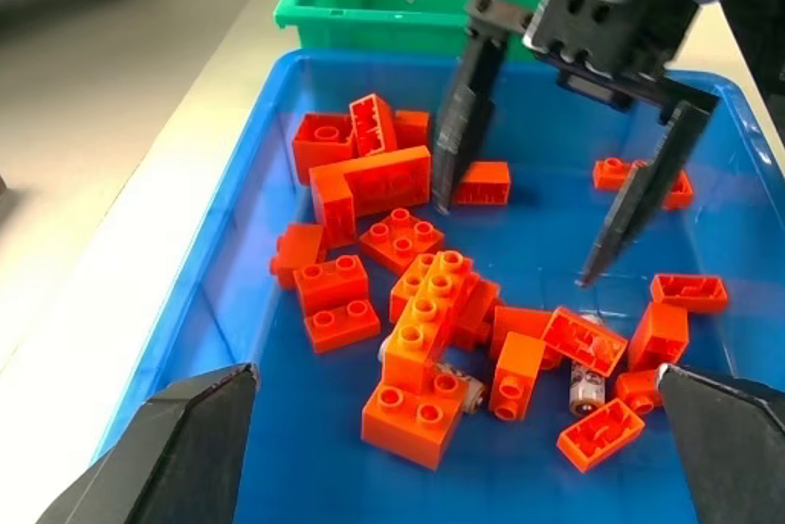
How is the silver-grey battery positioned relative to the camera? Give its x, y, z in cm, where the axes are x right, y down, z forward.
(6.9, 1.3, 23.1)

